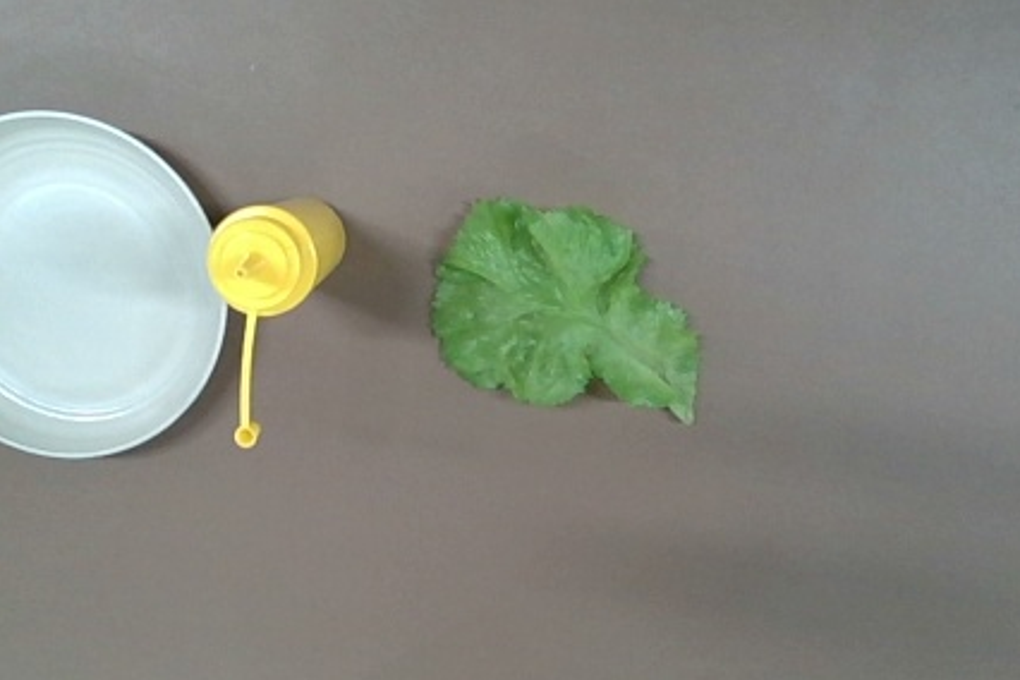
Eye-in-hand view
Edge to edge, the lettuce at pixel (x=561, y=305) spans 14.5 cm.
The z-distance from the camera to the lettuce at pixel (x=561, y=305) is 52.3 cm.
